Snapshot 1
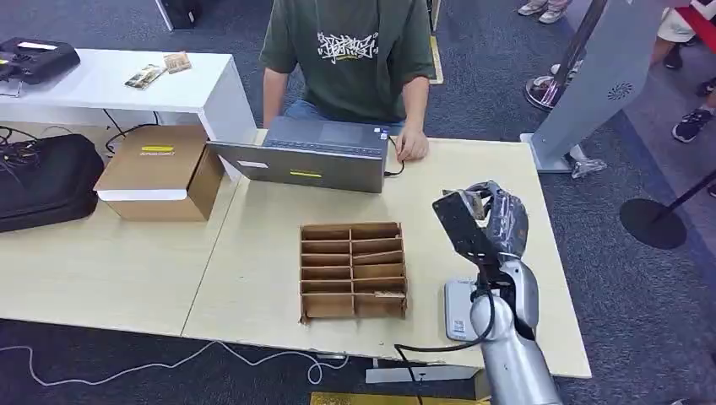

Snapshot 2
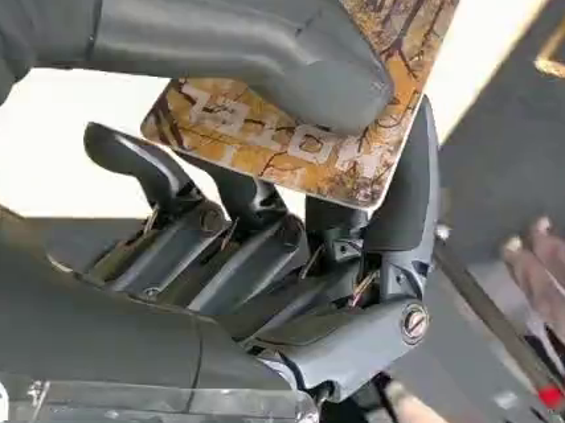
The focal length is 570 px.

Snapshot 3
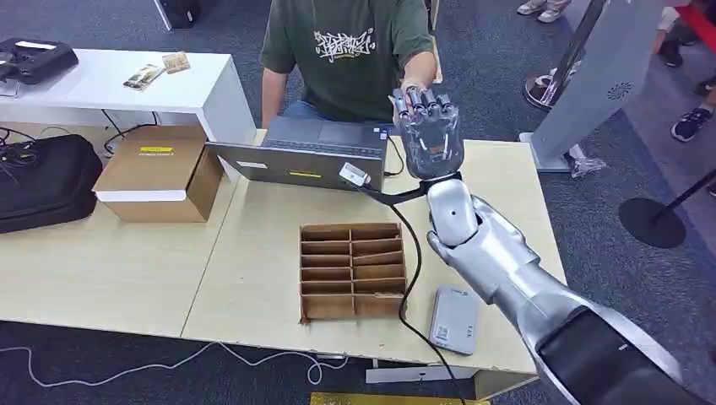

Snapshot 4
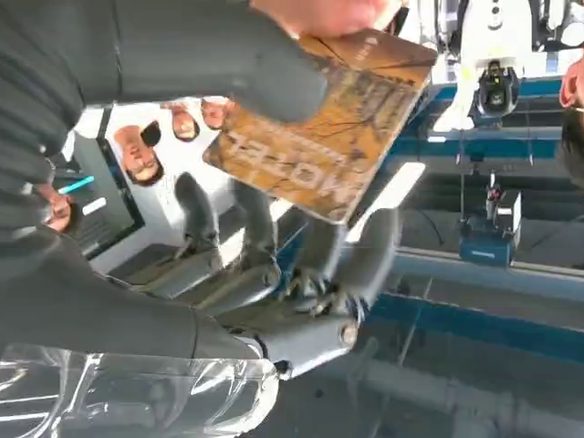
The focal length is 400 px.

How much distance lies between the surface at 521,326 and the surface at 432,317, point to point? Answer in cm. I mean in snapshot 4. ~47.3 centimetres.
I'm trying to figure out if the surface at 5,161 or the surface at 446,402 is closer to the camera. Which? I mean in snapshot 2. The surface at 5,161.
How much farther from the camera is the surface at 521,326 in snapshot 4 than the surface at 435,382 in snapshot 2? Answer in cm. 62.2 centimetres.
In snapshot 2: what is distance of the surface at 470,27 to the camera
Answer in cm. ~46.4 centimetres.
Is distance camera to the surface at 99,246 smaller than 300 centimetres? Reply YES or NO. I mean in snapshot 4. NO.
